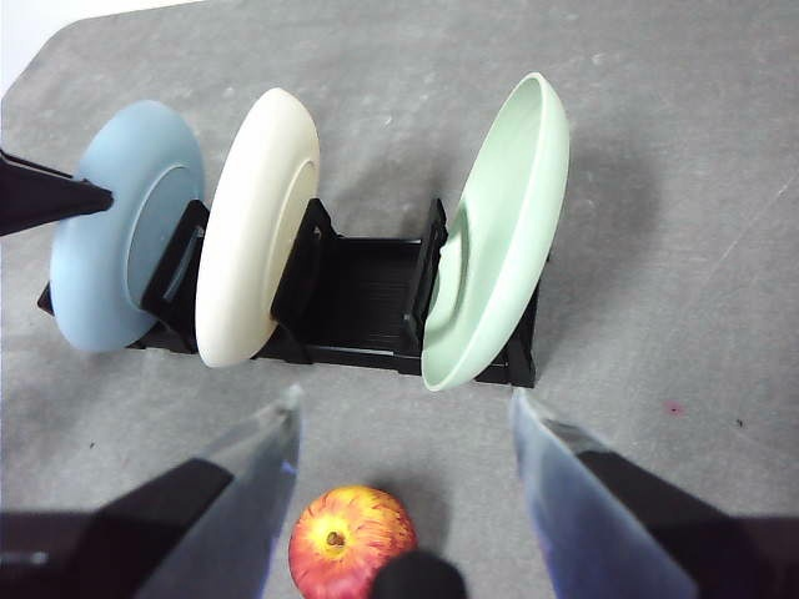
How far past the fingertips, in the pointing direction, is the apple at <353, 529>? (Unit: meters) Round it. 0.13 m along the approach axis.
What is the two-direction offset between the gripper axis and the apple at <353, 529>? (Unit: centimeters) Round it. It's 3 cm left and 16 cm down in the gripper's frame.
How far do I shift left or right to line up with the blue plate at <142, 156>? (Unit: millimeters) My estimate is 180 mm left.
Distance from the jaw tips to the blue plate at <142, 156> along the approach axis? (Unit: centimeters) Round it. Estimated 28 cm.
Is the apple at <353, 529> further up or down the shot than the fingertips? In the shot, the apple at <353, 529> appears further down.
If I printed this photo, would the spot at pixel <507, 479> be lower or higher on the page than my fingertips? In the photo, the spot at pixel <507, 479> appears lower than the fingertips.
